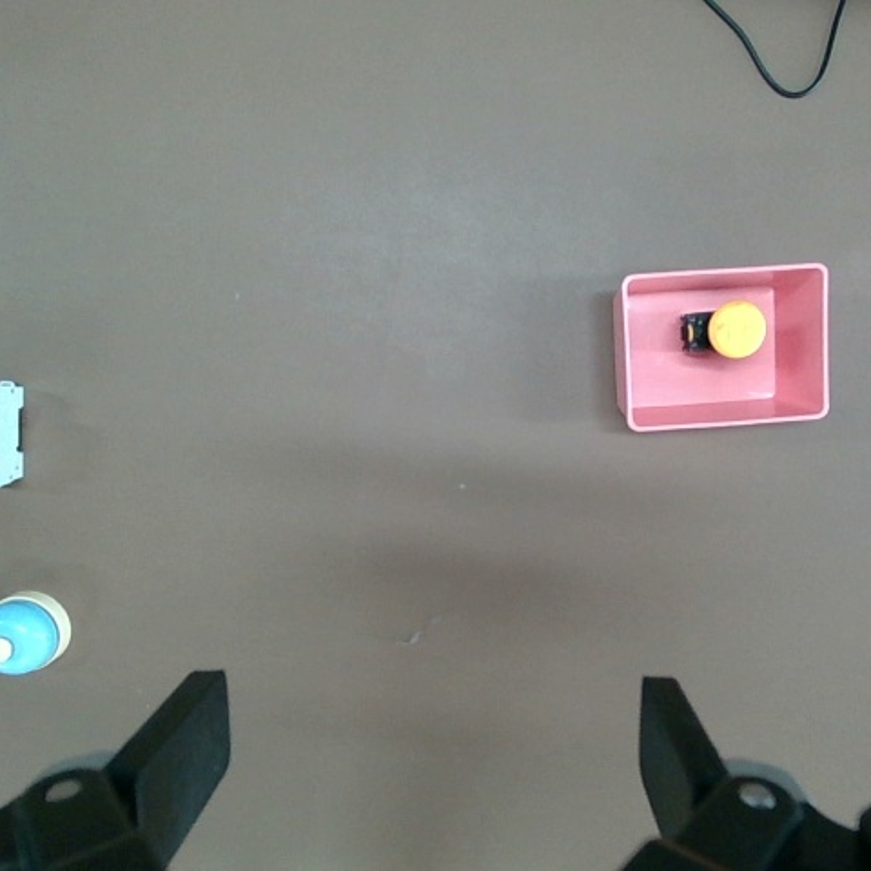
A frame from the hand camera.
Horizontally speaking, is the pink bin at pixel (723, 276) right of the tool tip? yes
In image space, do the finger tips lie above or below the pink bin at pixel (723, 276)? below
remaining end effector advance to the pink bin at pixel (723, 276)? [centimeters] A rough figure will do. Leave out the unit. 36
